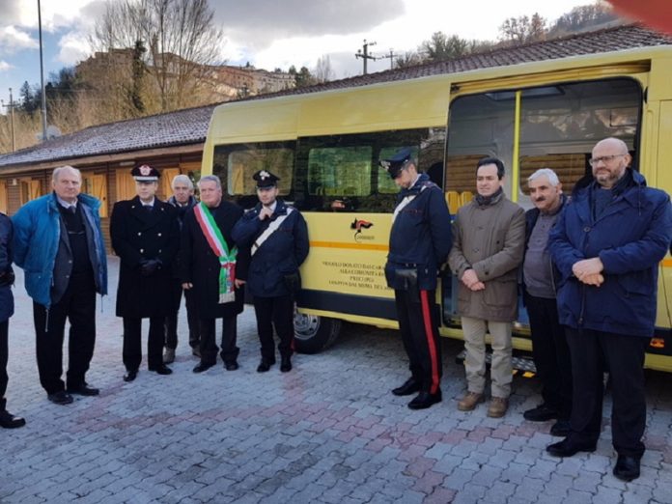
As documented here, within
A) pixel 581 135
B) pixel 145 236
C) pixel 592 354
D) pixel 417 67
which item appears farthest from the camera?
pixel 417 67

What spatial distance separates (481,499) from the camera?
3043 millimetres

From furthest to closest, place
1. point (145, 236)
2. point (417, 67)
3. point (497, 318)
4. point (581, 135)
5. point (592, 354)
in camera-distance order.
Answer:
point (417, 67) → point (581, 135) → point (145, 236) → point (497, 318) → point (592, 354)

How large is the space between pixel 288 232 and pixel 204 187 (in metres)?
0.89

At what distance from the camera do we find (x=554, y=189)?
12.4 ft

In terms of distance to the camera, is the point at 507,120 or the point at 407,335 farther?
the point at 507,120

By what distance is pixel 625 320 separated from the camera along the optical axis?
311 cm

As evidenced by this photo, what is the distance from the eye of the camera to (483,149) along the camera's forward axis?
706 cm

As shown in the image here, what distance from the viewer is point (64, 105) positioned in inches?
1722

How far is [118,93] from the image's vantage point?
3328cm

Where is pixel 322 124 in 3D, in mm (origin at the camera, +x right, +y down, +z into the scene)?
(-135, -1235, 5418)

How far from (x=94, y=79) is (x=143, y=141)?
23.8 meters

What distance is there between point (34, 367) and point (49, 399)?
1172 millimetres

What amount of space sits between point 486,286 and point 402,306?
725 millimetres

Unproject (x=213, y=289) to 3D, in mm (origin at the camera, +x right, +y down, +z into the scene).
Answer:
(-1140, 347, 5238)

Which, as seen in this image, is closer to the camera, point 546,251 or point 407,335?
point 546,251

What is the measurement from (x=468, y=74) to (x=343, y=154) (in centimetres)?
136

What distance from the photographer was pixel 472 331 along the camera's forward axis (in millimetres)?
4203

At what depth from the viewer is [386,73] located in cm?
1636

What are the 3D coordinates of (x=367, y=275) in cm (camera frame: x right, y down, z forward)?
(28, 21, 509)

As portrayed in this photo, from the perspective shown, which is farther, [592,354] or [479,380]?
[479,380]

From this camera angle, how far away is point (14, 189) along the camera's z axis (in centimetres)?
2328

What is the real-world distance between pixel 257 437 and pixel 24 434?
1.68 m
